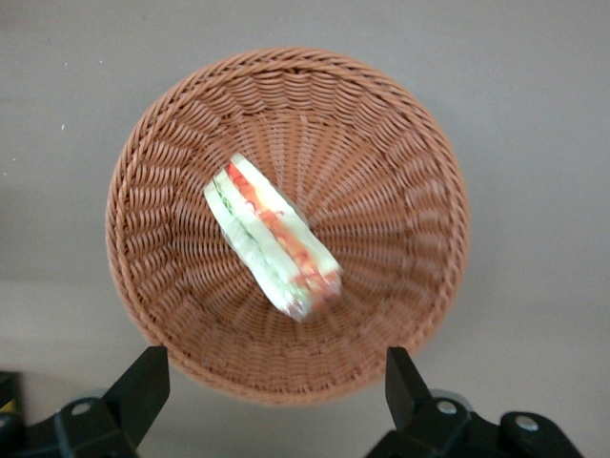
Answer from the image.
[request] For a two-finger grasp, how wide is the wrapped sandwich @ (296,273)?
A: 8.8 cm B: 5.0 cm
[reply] B
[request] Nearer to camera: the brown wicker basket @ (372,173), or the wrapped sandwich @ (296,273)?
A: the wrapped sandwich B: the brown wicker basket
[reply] A
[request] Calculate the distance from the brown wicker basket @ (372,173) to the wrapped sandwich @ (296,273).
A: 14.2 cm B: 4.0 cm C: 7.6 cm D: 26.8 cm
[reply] A
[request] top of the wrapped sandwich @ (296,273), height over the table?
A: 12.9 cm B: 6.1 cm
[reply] A
